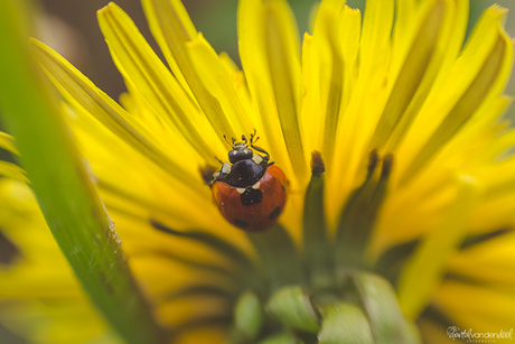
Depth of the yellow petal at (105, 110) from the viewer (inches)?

Around 1.7 inches.

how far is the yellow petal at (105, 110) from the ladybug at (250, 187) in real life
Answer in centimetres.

About 1.1 centimetres, straight-line.

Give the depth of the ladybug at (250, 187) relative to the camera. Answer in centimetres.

Estimated at 4.9 centimetres.

